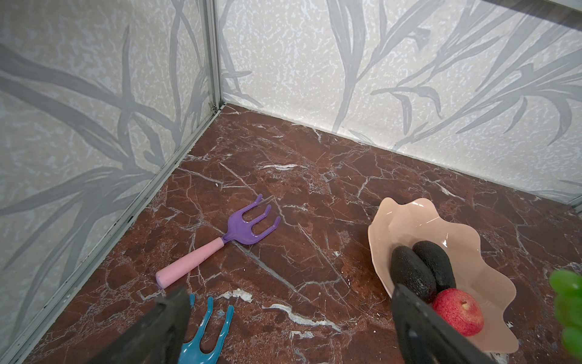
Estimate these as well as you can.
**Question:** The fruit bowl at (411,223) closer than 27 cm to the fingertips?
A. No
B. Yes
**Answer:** A. No

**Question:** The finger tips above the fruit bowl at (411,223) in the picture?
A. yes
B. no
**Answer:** B. no

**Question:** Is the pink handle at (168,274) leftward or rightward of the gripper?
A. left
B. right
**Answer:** A. left

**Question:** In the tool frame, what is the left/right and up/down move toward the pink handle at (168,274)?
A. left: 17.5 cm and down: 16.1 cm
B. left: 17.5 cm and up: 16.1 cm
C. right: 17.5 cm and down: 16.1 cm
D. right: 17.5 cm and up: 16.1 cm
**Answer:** A. left: 17.5 cm and down: 16.1 cm

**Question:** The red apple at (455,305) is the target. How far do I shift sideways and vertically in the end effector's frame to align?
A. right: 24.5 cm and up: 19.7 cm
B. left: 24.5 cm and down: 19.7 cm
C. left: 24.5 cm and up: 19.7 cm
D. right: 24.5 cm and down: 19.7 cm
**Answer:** D. right: 24.5 cm and down: 19.7 cm

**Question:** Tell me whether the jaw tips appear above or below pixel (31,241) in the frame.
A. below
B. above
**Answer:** A. below

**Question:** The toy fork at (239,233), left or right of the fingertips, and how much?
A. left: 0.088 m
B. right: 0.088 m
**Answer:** A. left: 0.088 m

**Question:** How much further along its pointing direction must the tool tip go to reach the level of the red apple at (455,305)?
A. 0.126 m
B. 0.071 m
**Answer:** A. 0.126 m

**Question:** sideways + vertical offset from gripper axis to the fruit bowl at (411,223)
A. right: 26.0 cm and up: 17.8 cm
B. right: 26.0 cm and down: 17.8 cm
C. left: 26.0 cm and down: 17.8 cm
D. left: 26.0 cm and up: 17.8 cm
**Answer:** B. right: 26.0 cm and down: 17.8 cm

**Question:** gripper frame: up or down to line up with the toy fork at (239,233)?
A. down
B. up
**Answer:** A. down

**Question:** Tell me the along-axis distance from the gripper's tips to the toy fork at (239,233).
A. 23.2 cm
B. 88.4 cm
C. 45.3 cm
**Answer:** A. 23.2 cm

